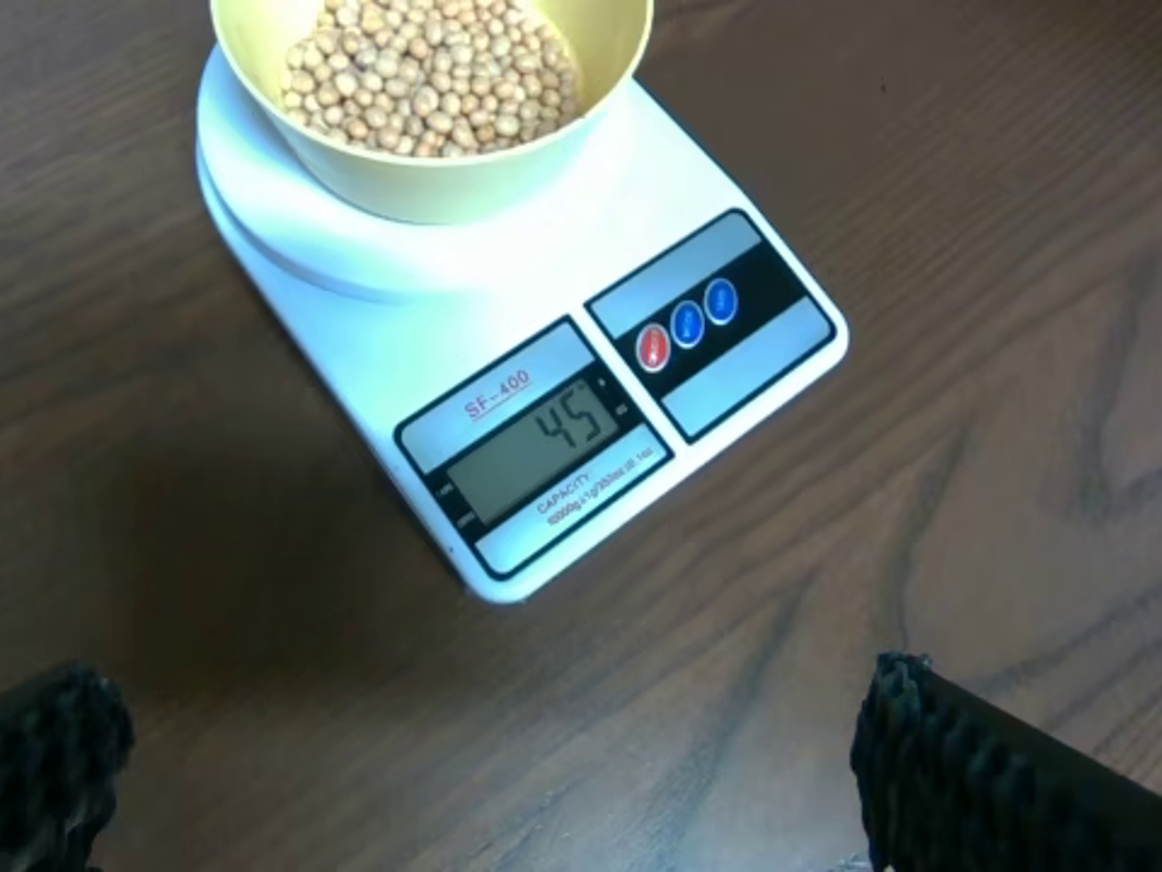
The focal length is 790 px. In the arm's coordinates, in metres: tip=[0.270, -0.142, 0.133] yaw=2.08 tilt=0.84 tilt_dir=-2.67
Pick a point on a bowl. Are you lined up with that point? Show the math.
Bowl: at (407, 190)
Going straight down, the gripper lands at: (472, 737)
Offset right in the picture ≈ -0.020 m
Offset up in the picture ≈ 0.132 m
Picture right, in the arm's axes = (cos(yaw), sin(yaw)) = (cos(2.08), sin(2.08)) = (-0.487, 0.873)
Picture up, in the arm's axes = (-sin(yaw), cos(yaw)) = (-0.873, -0.487)
Move = offset right · picture right + offset up · picture up = -0.020 · (-0.487, 0.873) + 0.132 · (-0.873, -0.487) = (-0.105, -0.082) m
Target = tip + move = (0.270, -0.142) + (-0.105, -0.082) = (0.165, -0.224) m
Length of the move = √((-0.105)² + (-0.082)²) = 0.133 m
Lined up (within 0.02 m)? 0.133 ≥ 0.02, so no
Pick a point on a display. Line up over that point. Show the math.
Display: at (565, 427)
Going straight down, the gripper lands at: (472, 737)
Offset right in the picture ≈ 0.026 m
Offset up in the picture ≈ 0.087 m
Picture right, in the arm's axes = (cos(yaw), sin(yaw)) = (cos(2.08), sin(2.08)) = (-0.487, 0.873)
Picture up, in the arm's axes = (-sin(yaw), cos(yaw)) = (-0.873, -0.487)
Move = offset right · picture right + offset up · picture up = 0.026 · (-0.487, 0.873) + 0.087 · (-0.873, -0.487) = (-0.089, -0.020) m
Target = tip + move = (0.270, -0.142) + (-0.089, -0.020) = (0.181, -0.162) m
Length of the move = √((-0.089)² + (-0.020)²) = 0.091 m
Lined up before the move (within 0.02 m)? 0.091 ≥ 0.02, so no
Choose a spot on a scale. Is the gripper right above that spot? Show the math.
Scale: at (553, 347)
Going straight down, the gripper lands at: (472, 737)
Offset right in the picture ≈ 0.023 m
Offset up in the picture ≈ 0.112 m
Picture right, in the arm's axes = (cos(yaw), sin(yaw)) = (cos(2.08), sin(2.08)) = (-0.487, 0.873)
Picture up, in the arm's axes = (-sin(yaw), cos(yaw)) = (-0.873, -0.487)
Move = offset right · picture right + offset up · picture up = 0.023 · (-0.487, 0.873) + 0.112 · (-0.873, -0.487) = (-0.109, -0.034) m
Target = tip + move = (0.270, -0.142) + (-0.109, -0.034) = (0.161, -0.176) m
Length of the move = √((-0.109)² + (-0.034)²) = 0.114 m
Lined up (within 0.02 m)? 0.114 ≥ 0.02, so no
